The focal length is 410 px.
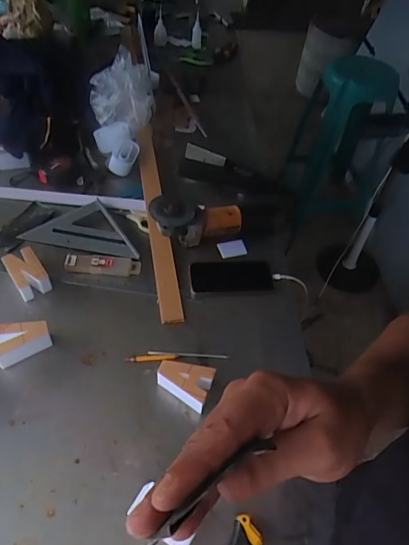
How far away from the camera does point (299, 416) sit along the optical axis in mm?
227

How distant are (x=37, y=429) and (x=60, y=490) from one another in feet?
0.324

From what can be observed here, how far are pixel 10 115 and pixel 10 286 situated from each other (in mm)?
524

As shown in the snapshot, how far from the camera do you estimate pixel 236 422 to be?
0.204 metres

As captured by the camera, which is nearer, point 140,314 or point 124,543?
point 124,543

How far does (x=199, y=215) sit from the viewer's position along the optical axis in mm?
817

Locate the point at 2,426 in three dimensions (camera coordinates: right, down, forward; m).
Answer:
(-0.300, 0.228, 0.615)

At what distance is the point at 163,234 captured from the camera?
813 mm

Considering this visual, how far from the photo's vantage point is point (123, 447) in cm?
60.6

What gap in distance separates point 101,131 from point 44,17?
484mm

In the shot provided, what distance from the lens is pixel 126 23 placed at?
1.823m

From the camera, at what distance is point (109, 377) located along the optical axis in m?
0.677

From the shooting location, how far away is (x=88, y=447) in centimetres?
60.4

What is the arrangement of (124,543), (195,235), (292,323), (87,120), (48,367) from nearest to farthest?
(124,543), (48,367), (292,323), (195,235), (87,120)

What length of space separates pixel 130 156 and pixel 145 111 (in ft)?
0.576

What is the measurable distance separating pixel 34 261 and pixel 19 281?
43mm

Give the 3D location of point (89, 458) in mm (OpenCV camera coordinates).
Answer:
(-164, 267, 592)

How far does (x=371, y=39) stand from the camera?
1.878 m

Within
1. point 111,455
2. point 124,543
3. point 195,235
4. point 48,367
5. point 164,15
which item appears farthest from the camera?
point 164,15

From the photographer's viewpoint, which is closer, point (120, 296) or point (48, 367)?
point (48, 367)

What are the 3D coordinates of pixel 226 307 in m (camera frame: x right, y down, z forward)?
(0.040, 0.065, 0.764)

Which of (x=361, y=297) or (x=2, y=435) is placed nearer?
(x=2, y=435)

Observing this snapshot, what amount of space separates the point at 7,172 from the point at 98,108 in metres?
0.279
